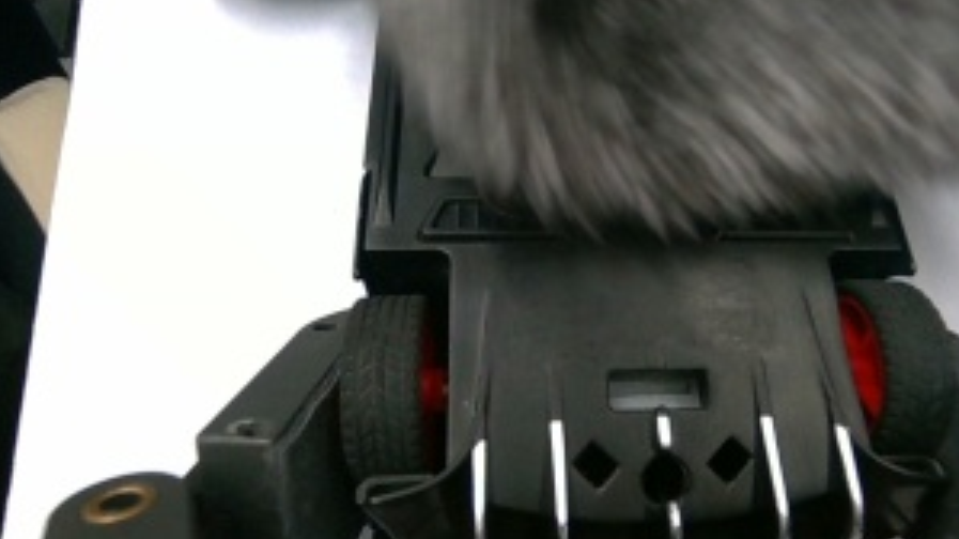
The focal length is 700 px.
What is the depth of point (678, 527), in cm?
6.4
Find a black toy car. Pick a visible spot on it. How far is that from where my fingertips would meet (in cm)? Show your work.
Where the fingertips would meet: pixel (605, 339), depth ≈ 11.2 cm
Black toy car: pixel (643, 418), depth ≈ 6.6 cm
Ahead = object depth − fingertip depth = 6.6 − 11.2 = -4.6 cm
Right of the fingertips ≈ 0.0 cm
Down from the fingertips ≈ 0.5 cm
Total distance = √(ahead² + right² + down²) = √((-4.6)² + 0.0² + 0.5²) = 4.6 cm
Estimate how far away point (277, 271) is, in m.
0.121
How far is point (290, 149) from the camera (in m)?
0.132
